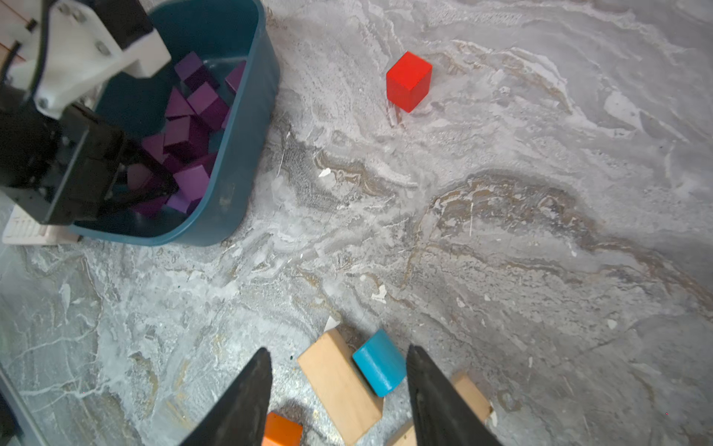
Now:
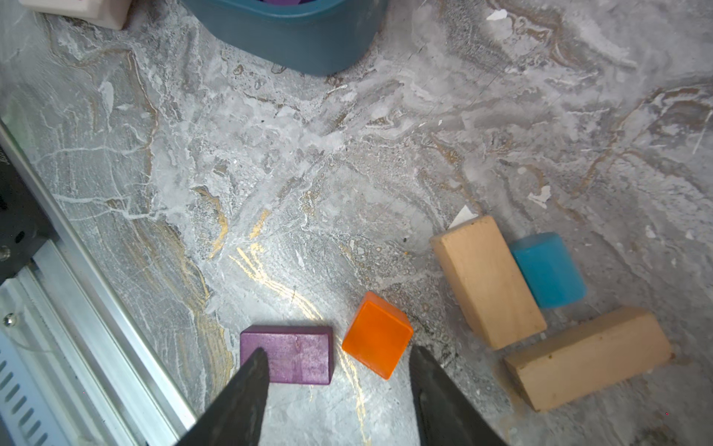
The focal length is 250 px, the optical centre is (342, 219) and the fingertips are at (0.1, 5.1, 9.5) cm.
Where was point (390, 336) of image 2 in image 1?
out of view
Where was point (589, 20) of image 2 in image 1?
[381, 162]
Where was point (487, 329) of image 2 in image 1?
[340, 430]
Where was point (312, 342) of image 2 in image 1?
out of view
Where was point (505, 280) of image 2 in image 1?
[345, 383]
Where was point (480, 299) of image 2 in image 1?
[330, 405]
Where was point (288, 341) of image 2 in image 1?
out of view
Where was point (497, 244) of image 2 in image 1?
[334, 355]
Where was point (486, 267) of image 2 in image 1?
[330, 376]
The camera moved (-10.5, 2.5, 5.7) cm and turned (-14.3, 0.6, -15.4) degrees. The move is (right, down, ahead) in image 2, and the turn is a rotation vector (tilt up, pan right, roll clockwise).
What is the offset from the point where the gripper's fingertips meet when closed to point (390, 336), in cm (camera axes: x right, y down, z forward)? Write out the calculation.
Same point in image 1: out of view, so can't triangulate
Depth by eye: about 13.4 cm
Right of the camera: about 2.6 cm
Down from the camera: about 5.9 cm
From the fingertips = (right, down, depth) - fingertips = (2.6, 5.9, 13.4) - (0.1, 5.1, 9.5) = (2.5, 0.8, 3.9) cm
Between the fingers? no
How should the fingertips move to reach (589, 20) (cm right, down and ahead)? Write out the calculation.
Same point in image 1: (381, 162)
Lens distortion: small
Without the rotation = (381, 162) rotated by (14.3, -0.6, 15.4) degrees = (405, 106)
Disparity in x = 405 - 589 = -184 px
Pixels from centre = 405 - 342 = 63 px
Depth = (focal length * move right - pixels from centre * move ahead) / disparity = (250 * (-10.5) - 63 * 5.7) / (-184) = (-2625 - 359.1) / (-184) = -2984.1 / (-184) = 16.2 cm
Right of the camera: about 16.2 cm
Down from the camera: about -12.0 cm
From the fingertips = (right, down, depth) - fingertips = (16.2, -12.0, 16.2) - (0.1, 5.1, 9.5) = (16.1, -17.1, 6.7) cm
Between the fingers? no
